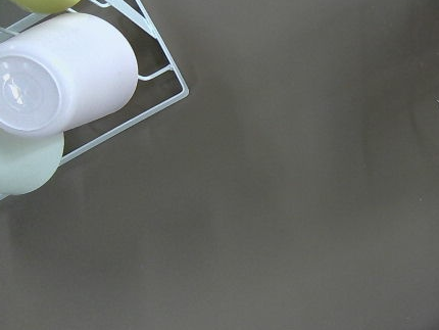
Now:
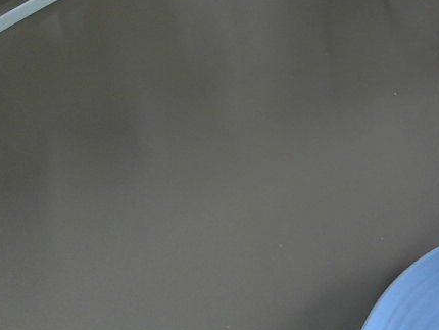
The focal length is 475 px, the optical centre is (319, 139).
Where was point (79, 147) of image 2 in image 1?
[163, 238]
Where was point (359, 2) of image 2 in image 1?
[393, 123]
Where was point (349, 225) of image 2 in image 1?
[381, 307]
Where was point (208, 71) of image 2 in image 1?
[269, 178]
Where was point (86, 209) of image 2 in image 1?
[168, 289]
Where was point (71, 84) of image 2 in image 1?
[158, 186]
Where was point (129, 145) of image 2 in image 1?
[204, 238]
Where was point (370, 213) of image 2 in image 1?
[398, 298]
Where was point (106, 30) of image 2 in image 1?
[187, 143]
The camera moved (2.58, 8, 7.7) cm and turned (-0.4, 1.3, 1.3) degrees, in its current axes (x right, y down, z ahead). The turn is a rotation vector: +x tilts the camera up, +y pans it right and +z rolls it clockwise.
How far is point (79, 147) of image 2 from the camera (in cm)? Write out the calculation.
Match in image 1: (163, 238)
Lens distortion: small
With the camera's turn undone = (163, 238) rotated by (0.4, -1.3, -1.3) degrees = (153, 239)
Disparity in y = 239 − 147 = 92 px
Pixels from centre = 239 − 139 = 100 px
Depth = (focal length × move down − pixels from centre × move ahead) ÷ disparity = (475 × 8 − 100 × 7.7) ÷ 92 = (3800 − 770) ÷ 92 = 3030 ÷ 92 = 32.9 cm
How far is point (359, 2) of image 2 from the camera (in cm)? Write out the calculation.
Match in image 1: (393, 123)
Lens distortion: small
With the camera's turn undone = (393, 123) rotated by (0.4, -1.3, -1.3) degrees = (382, 118)
Disparity in y = 118 − 2 = 116 px
Pixels from centre = 118 − 139 = -21 px
Depth = (focal length × move down − pixels from centre × move ahead) ÷ disparity = (475 × 8 − (-21) × 7.7) ÷ 116 = (3800 − (-161.7)) ÷ 116 = 3961.7 ÷ 116 = 34.2 cm
